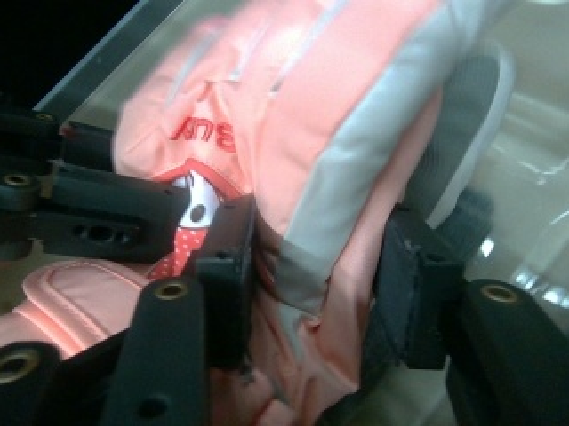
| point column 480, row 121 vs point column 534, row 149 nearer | point column 480, row 121 |
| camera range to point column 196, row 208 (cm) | 9.6 |
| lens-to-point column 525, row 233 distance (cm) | 16.2 |
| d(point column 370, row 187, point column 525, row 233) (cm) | 11.5 |
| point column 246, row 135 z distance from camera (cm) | 9.3 |
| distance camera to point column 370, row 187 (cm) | 8.1 |
